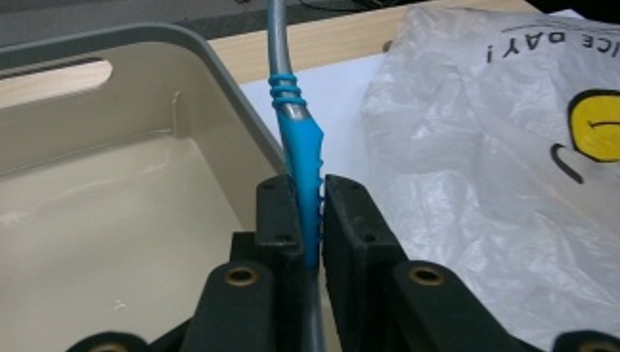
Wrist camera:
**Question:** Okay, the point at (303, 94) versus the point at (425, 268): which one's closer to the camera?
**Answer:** the point at (425, 268)

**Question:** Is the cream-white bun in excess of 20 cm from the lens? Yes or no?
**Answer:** not in the image

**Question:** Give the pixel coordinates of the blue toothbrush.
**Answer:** (301, 157)

